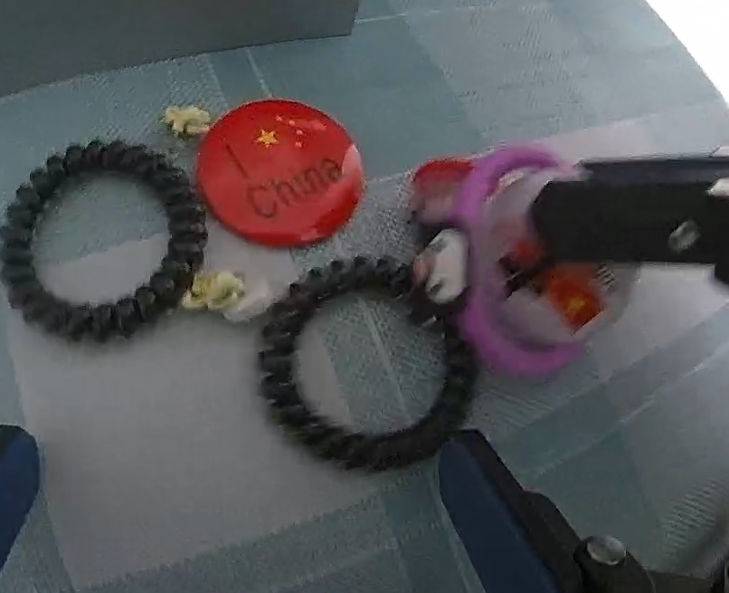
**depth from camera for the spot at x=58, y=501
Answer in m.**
about 0.099 m

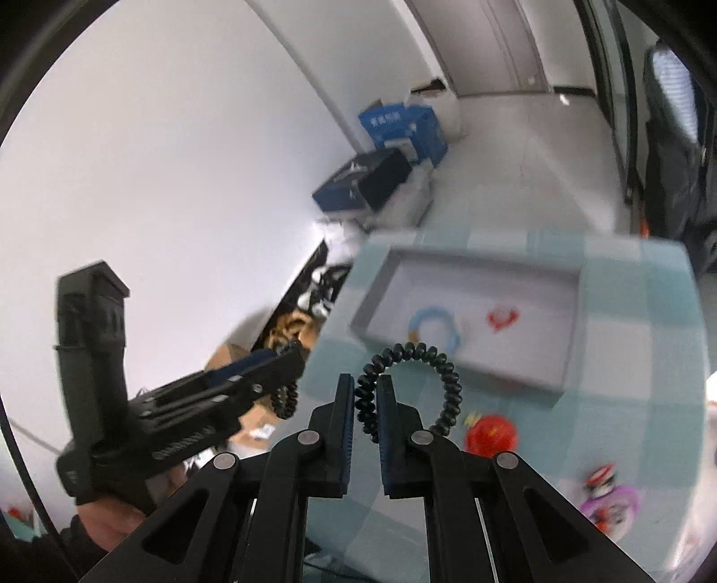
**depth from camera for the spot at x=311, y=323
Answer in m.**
about 0.858 m

